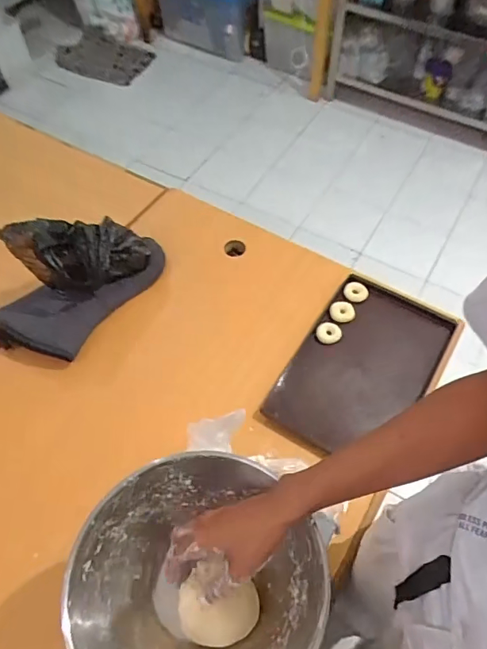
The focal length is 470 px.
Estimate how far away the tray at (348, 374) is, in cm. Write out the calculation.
Endpoints: (410, 298), (310, 448)
True size ≈ 34.1 cm
Size in pixels = √((410 − 310)² + (448 − 298)²) = 180 px
Depth = focal length × true size ÷ size in pixels = 470 × 34.1 ÷ 180 = 89.0 cm
